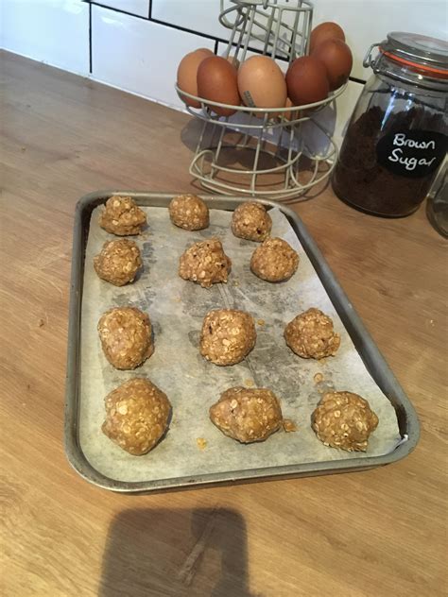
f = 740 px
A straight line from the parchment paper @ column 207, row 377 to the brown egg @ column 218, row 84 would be 269 mm long.
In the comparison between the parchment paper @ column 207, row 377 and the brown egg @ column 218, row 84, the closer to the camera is the parchment paper.
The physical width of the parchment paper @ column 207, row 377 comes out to 257 mm.
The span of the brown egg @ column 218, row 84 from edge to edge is 35 mm.
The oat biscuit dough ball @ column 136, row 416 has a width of 50 mm.
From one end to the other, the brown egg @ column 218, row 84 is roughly 54 mm.
